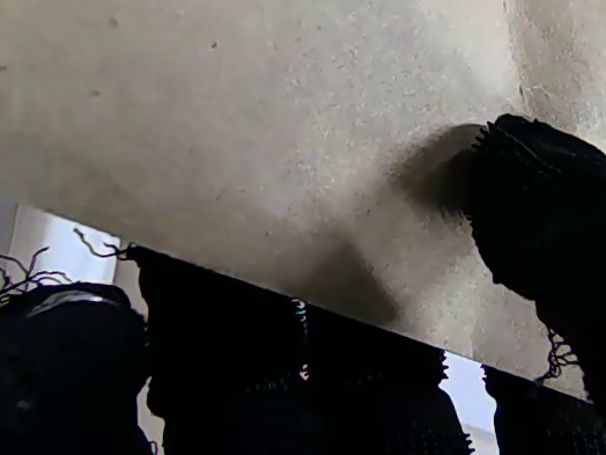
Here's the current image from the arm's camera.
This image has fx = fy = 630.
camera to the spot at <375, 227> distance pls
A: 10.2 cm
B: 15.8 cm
A

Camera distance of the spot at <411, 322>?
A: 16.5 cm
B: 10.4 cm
B

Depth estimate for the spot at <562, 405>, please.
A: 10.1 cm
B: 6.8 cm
A

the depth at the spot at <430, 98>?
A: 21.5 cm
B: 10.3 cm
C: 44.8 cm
B

